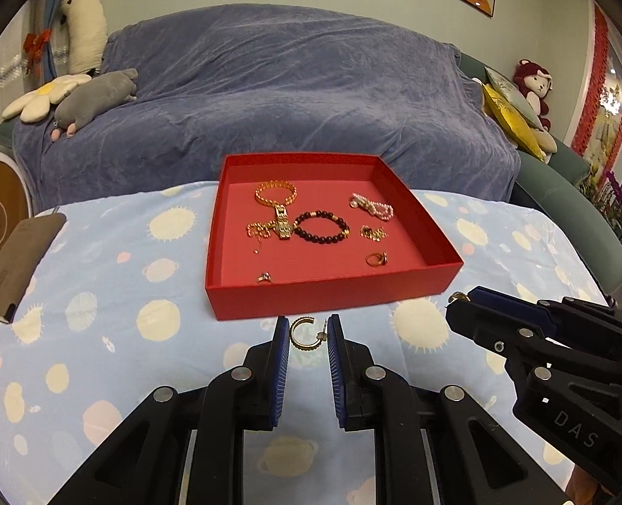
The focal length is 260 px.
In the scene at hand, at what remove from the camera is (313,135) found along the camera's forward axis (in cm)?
72.7

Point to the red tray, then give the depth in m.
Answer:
(416, 226), 0.303 m

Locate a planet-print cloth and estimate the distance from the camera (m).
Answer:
(101,314), 0.190 m

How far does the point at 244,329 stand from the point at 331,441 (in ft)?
0.387

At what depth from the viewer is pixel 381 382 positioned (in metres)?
0.070

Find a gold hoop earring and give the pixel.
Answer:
(304,334)

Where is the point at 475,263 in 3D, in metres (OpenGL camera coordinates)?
(0.227, -0.013, -0.305)

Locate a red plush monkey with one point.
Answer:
(533, 85)

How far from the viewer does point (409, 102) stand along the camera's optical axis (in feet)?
3.126

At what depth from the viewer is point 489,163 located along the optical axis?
860 millimetres

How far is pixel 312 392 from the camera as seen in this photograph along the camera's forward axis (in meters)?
0.178

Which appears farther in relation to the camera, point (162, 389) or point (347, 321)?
point (347, 321)

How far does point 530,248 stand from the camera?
0.357m

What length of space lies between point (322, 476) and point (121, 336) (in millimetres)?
206

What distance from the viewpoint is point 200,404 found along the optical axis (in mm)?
66

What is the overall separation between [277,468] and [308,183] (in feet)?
1.192

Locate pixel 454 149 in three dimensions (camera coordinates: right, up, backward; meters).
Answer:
(0.545, 0.397, -0.816)

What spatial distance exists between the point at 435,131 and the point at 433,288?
2.675ft

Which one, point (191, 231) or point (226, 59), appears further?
point (226, 59)

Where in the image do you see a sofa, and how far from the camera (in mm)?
(292,94), 832 mm

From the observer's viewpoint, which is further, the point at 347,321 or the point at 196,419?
the point at 347,321

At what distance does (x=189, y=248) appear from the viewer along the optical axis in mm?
270
